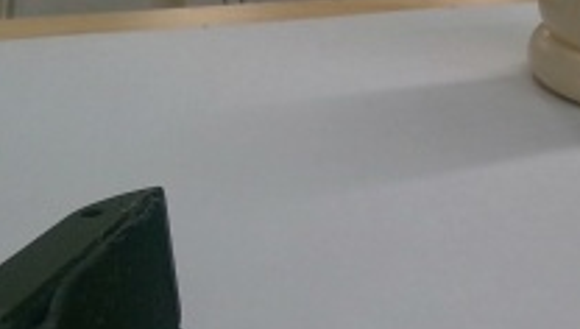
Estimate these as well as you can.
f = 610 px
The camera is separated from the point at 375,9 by 21.4in.
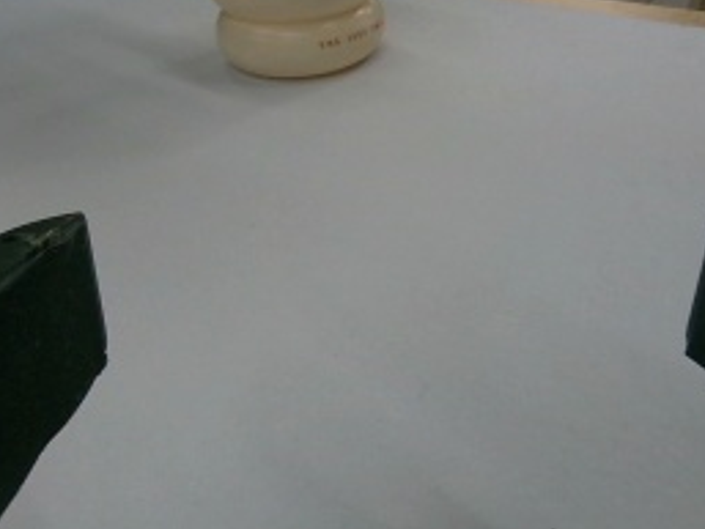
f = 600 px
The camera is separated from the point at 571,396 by 6.3in.
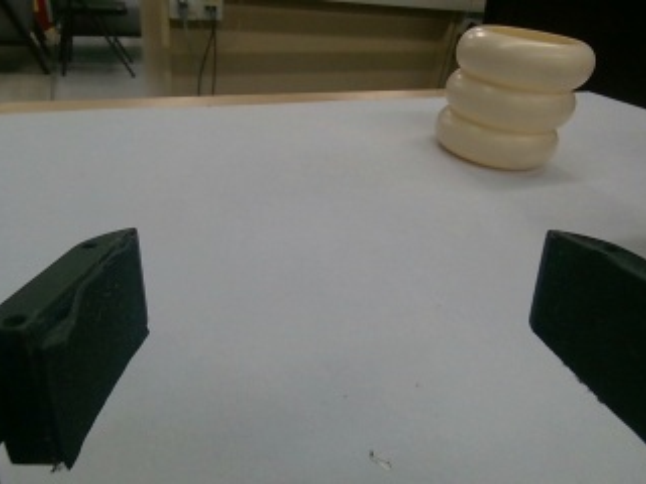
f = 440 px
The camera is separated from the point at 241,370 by 6.6in.
